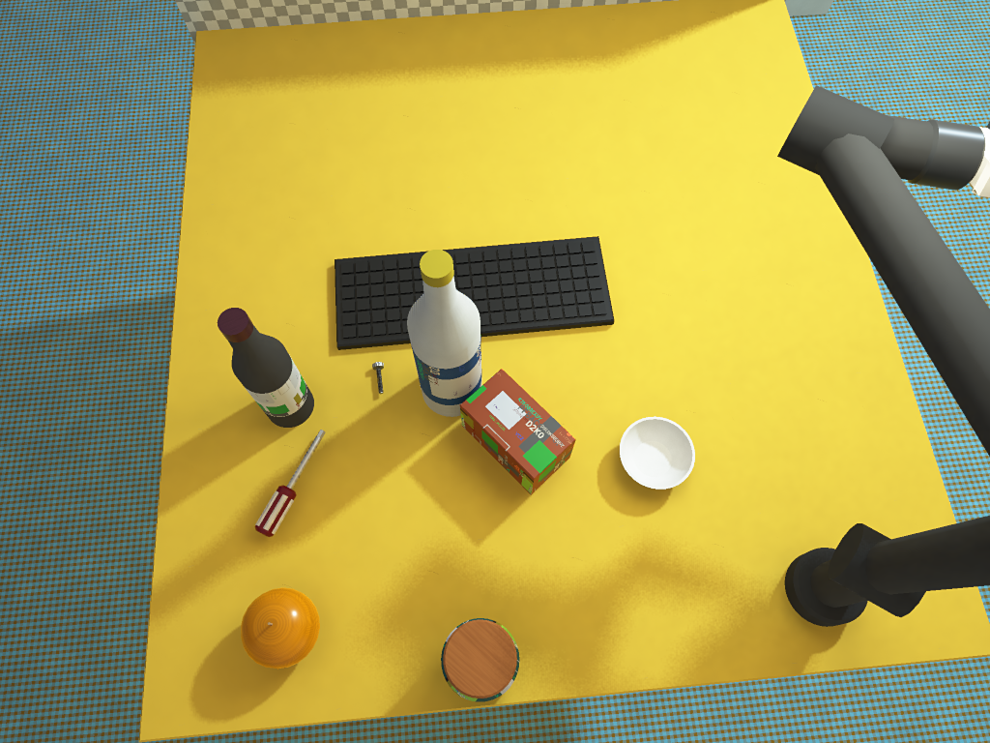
1. Guess how far the keyboard at column 487, row 278 is from the lens. Give it in cm.
101.0 centimeters
2. How far away from the viewer does the bottle at column 266, row 371 sit, in cm?
80.7 centimeters
3. Quick one: the box at column 516, row 430 nearer the lens than the spot at pixel column 571, row 269?
yep
4. From where this photo was taken, how far away is the screwdriver at column 284, row 496, in cm?
88.6 centimeters
5. Ranking the spot at pixel column 795, row 605 and the spot at pixel column 809, row 233 by distance from the camera, which comes out farther?
the spot at pixel column 809, row 233
6. Where along the depth axis is the spot at pixel column 380, row 334, counting from the camera, in cm?
97.7 centimeters
